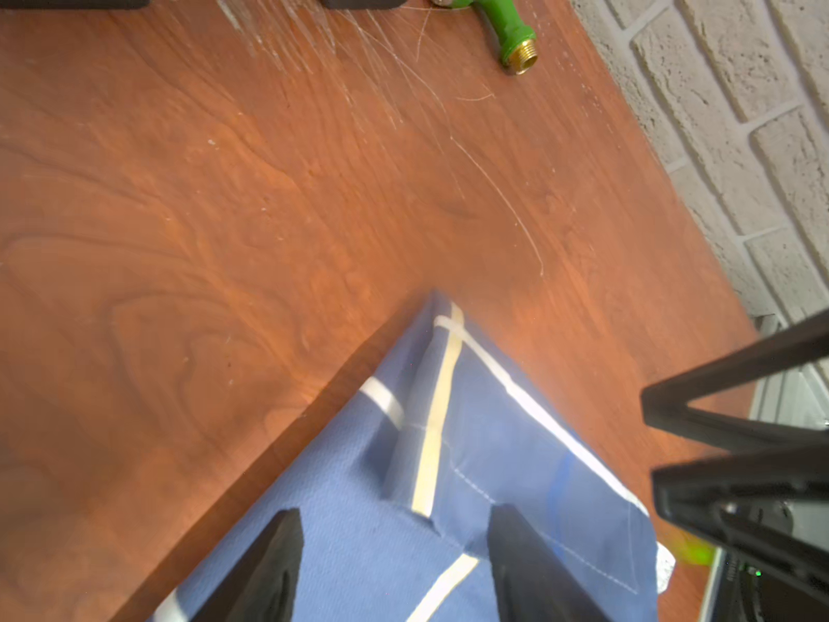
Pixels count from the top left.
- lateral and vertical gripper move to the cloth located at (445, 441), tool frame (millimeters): 22 to the right, 43 down
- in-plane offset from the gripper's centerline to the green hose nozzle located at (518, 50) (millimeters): 90 to the right, 136 up
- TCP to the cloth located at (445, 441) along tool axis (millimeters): 64
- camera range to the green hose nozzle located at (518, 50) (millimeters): 268
